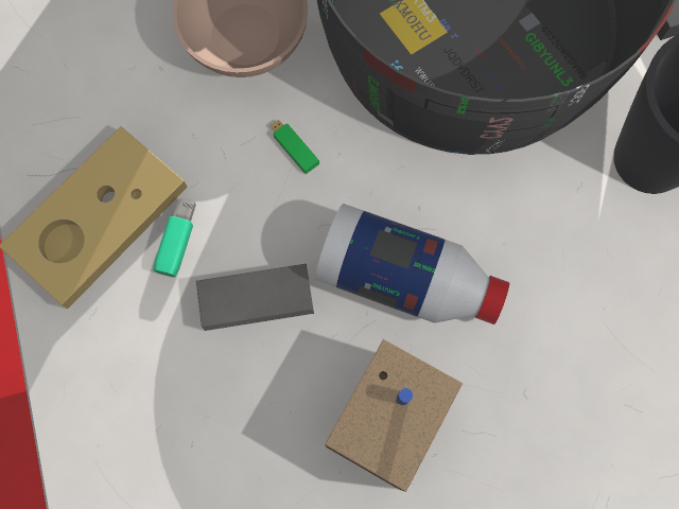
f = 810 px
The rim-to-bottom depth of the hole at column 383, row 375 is 0.010 m.
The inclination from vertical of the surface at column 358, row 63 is 2 deg.
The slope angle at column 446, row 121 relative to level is 87 deg.
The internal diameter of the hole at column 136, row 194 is 0.008 m.
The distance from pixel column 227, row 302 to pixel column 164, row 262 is 0.053 m.
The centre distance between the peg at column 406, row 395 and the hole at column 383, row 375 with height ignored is 0.018 m.
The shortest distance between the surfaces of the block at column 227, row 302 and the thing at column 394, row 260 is 0.006 m.
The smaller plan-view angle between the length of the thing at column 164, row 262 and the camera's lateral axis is 76 deg.
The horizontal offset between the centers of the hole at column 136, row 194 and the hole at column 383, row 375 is 0.215 m.
